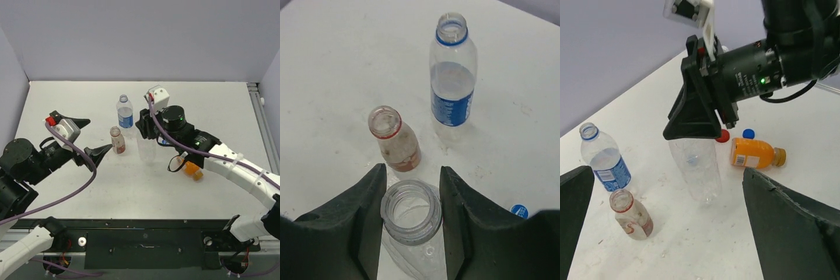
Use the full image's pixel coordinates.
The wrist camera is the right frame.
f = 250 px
What's the camera's distance to the orange bottle at (754,154)? Around 0.568 m.
What's the camera's distance to the spot at pixel (731,77)? Around 0.263 m.
What's the camera's distance to the spot at pixel (792,183)? Around 0.577 m.
What's the camera's distance to the spot at pixel (579,11)? Around 0.607 m.
What's the camera's distance to the spot at pixel (621,154)? Around 0.660 m.
What's the camera's distance to the spot at pixel (628,154)? Around 0.659 m.
